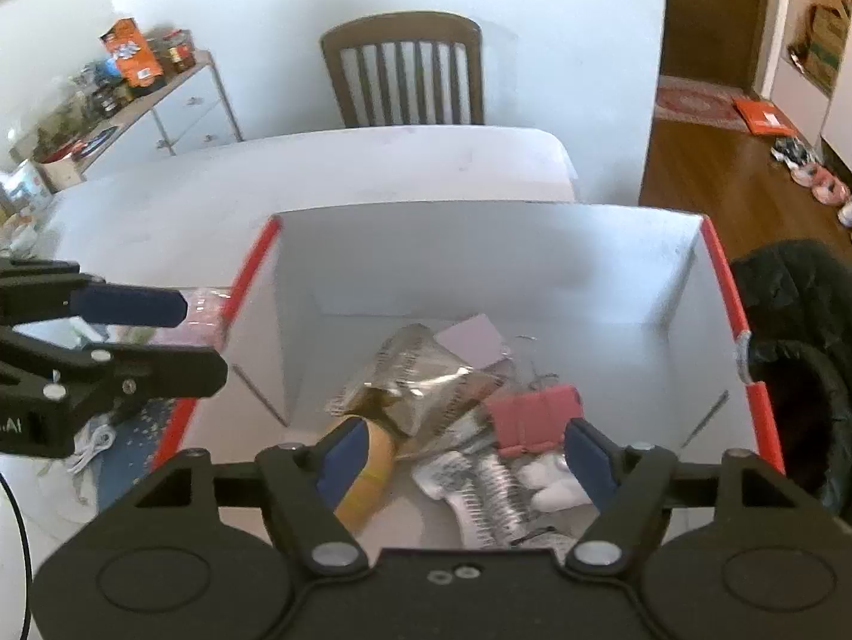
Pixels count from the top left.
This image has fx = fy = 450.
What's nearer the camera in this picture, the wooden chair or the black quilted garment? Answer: the black quilted garment
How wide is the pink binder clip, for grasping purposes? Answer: 3.6 cm
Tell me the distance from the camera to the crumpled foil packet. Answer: 25.6 cm
